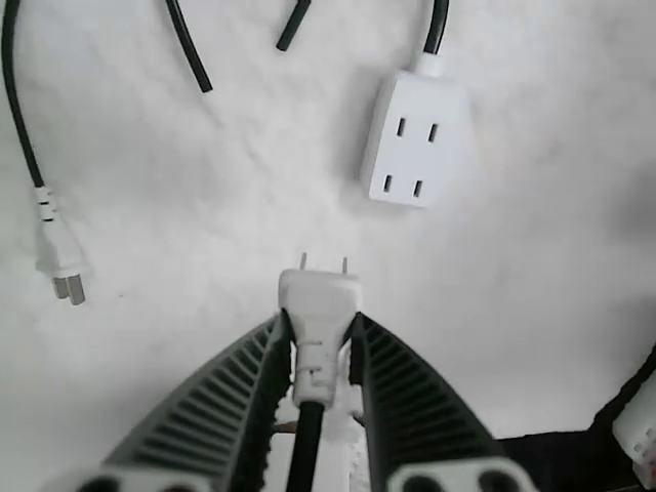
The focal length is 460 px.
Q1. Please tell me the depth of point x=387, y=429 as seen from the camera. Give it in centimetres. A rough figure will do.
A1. About 9 centimetres.

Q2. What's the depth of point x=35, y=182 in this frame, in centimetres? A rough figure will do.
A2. About 19 centimetres.

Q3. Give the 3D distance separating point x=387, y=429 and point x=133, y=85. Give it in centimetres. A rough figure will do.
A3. About 16 centimetres.

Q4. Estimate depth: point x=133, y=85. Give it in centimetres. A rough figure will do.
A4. About 18 centimetres.

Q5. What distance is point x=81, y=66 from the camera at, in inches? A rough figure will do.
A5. About 7 inches.

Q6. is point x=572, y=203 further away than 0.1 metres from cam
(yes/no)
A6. Yes.

